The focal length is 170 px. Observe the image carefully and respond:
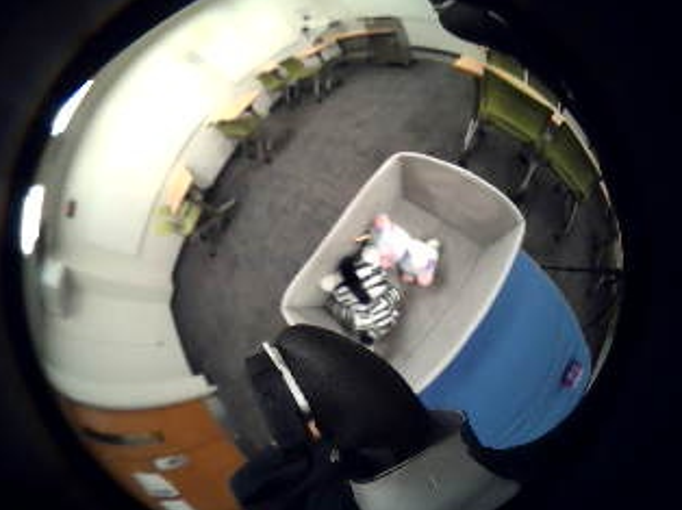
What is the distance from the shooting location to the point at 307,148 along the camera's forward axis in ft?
4.87

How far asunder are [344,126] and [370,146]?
1.420ft

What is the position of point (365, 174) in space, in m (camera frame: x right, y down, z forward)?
(0.219, -0.632, 1.273)

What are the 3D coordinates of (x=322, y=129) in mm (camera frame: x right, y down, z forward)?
(-134, -1350, 1519)

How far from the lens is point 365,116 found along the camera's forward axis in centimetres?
144.9

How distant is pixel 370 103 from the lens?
4.923 ft

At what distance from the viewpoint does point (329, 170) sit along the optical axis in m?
1.36

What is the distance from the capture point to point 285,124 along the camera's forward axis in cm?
168.8

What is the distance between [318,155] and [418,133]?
0.96 m

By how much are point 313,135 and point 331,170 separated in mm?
589

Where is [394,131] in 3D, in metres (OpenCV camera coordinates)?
(0.555, -1.124, 1.331)

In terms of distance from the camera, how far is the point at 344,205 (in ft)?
4.09

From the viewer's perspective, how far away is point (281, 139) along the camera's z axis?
161.5 centimetres

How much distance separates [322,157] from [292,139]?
54.6 cm

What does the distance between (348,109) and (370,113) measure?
285 millimetres

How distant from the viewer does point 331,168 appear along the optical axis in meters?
1.36

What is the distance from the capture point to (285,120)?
171.5 centimetres
